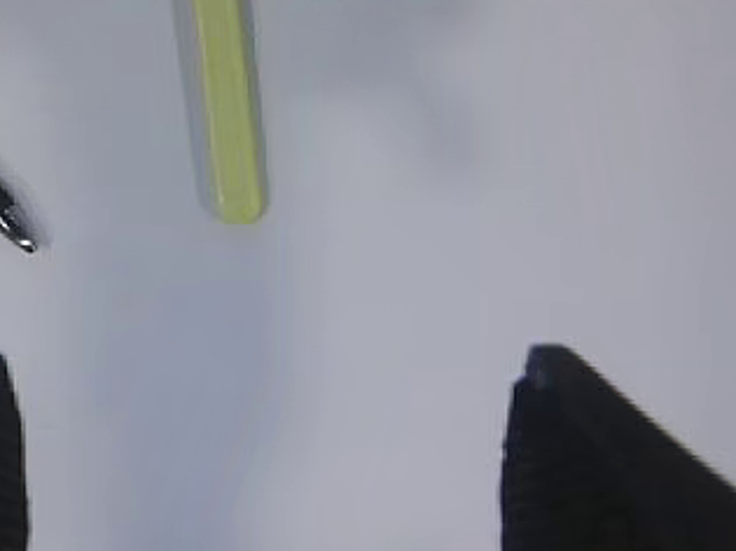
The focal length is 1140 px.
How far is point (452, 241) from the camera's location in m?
0.378

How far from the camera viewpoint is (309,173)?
1.235ft

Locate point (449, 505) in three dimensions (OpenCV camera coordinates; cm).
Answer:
(2.5, 7.3, 38.2)

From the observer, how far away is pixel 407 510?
382 millimetres

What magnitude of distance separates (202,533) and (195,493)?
0.50 inches

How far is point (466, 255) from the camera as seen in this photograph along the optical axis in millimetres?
378

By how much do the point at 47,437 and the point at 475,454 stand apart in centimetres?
14.0

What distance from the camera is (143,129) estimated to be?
0.376 meters

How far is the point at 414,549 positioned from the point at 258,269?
102 millimetres

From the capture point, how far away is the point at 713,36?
14.72 inches

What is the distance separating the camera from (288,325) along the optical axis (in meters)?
0.379

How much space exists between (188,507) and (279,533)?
0.031 meters

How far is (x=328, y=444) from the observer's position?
381mm

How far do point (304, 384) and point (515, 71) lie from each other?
0.123m

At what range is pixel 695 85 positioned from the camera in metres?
0.375

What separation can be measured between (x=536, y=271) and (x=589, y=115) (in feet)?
0.175

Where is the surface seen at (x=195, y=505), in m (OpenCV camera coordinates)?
(-0.057, 0.075, 0.382)

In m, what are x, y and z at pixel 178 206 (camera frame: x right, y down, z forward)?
(-0.063, -0.023, 0.377)
